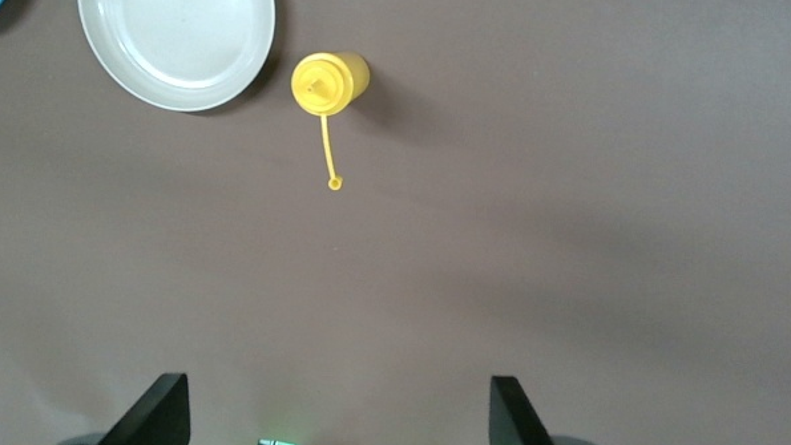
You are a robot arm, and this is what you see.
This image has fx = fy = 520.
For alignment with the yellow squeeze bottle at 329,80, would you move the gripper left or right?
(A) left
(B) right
A
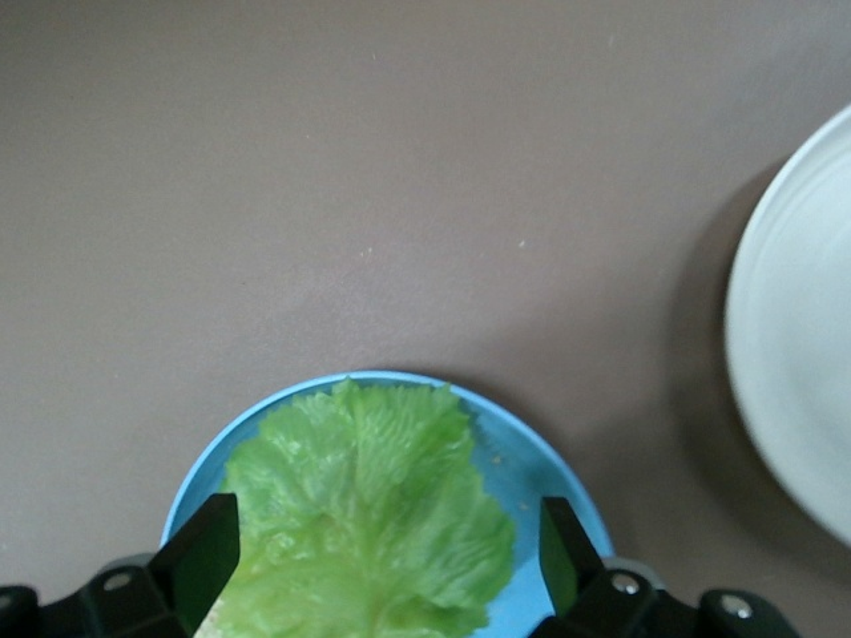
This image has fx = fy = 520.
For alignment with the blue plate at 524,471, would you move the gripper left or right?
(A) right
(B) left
A
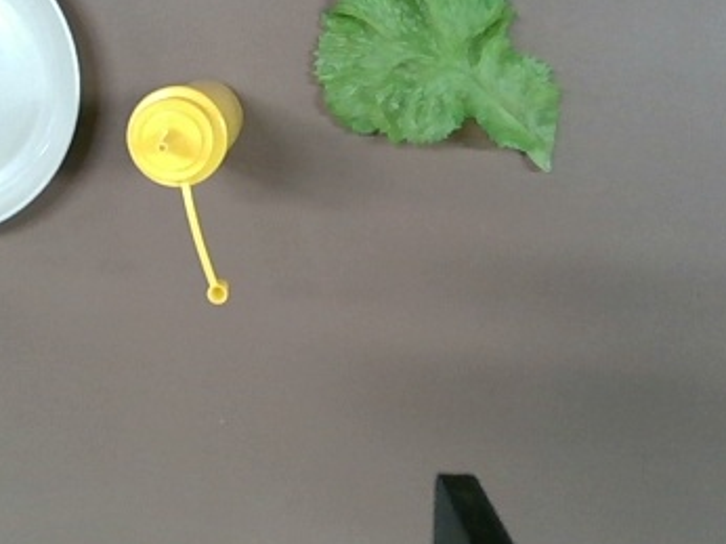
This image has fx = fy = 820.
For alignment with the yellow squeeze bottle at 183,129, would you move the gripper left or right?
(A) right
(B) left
B
